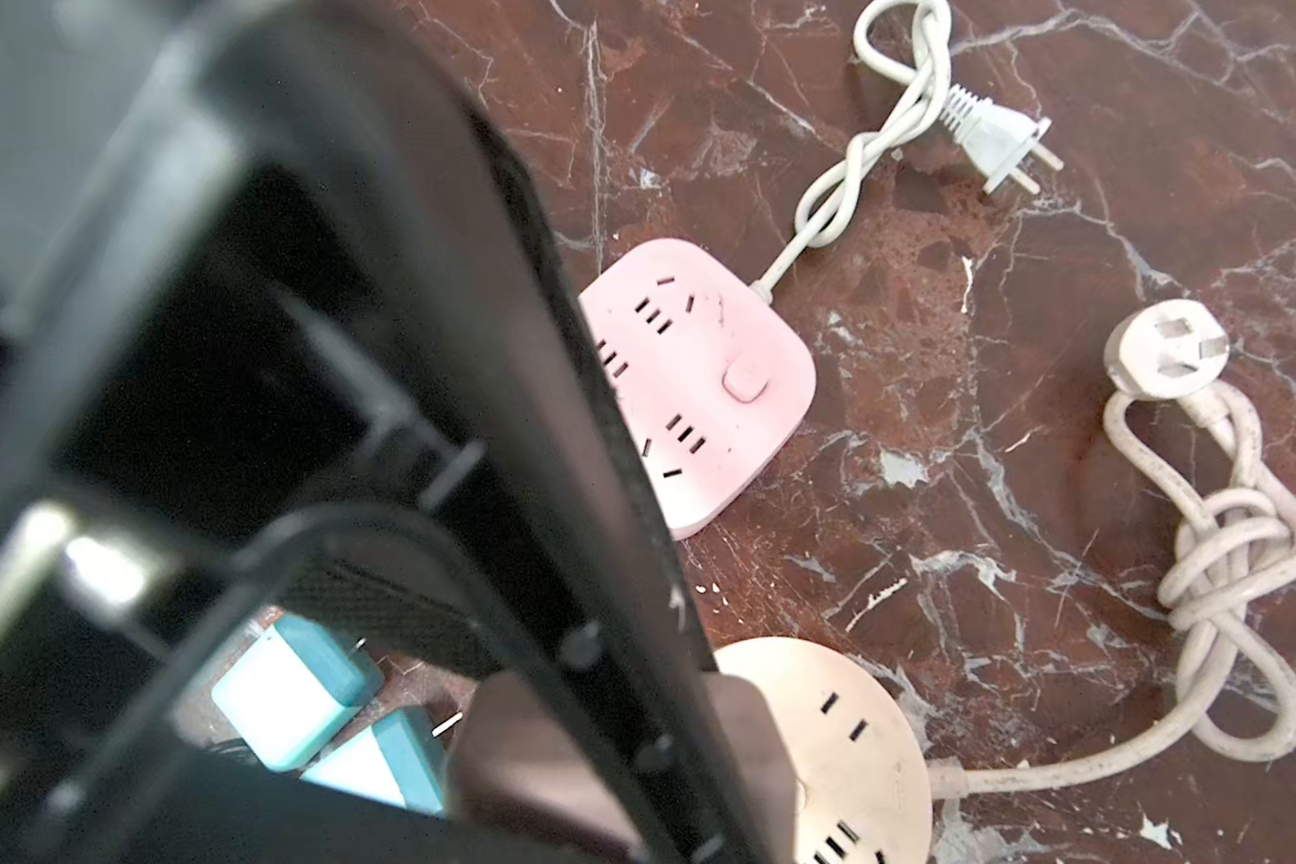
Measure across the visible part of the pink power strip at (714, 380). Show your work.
Real span ≈ 10.3 cm
Edges: (658, 239), (754, 477)
Apparent span = sqrt((754 - 658)^2 + (477 - 239)^2) = 257 px
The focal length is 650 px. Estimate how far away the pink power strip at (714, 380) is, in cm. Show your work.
Depth = focal length * real span / apparent span = 650 * 10.3 / 257 = 26.1 cm
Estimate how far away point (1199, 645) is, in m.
0.244
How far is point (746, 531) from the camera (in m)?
0.273
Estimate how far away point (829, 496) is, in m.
0.276
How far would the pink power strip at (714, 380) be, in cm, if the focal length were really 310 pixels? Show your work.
Depth = focal length * real span / apparent span = 310 * 10.3 / 257 = 12.4 cm
